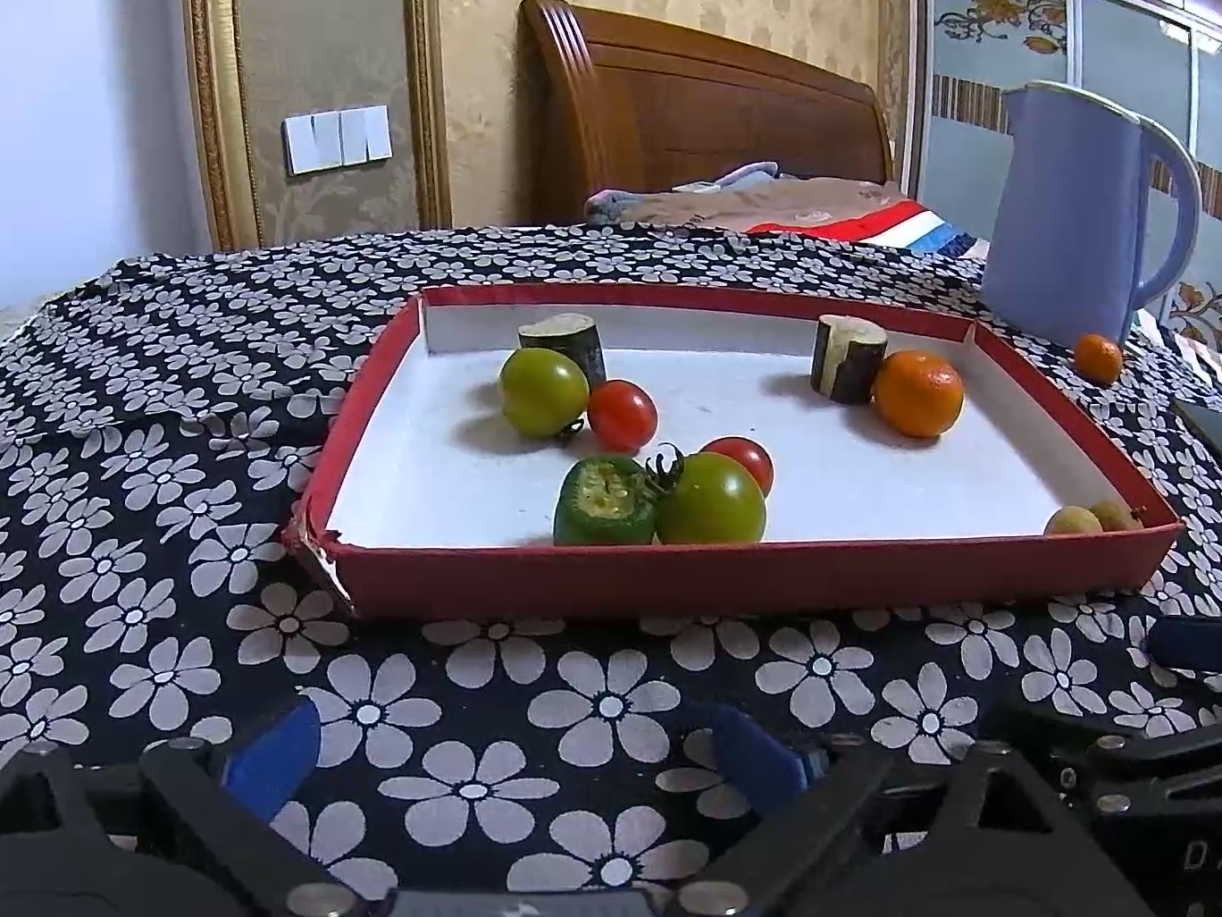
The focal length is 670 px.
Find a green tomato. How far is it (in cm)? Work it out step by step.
Pixel: (542, 385)
Edges: (500, 392), (589, 392)
Apparent size = 589 - 500 = 89 px
True size ≈ 3.4 cm
Depth = focal length * true size / apparent size = 670 * 3.4 / 89 = 25.6 cm
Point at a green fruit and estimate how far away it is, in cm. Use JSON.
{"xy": [1068, 518], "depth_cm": 18.4}
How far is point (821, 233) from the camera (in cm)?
111.5
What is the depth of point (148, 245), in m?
0.813
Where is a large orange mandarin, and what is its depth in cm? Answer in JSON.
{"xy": [915, 390], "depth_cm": 24.9}
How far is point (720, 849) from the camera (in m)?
0.132
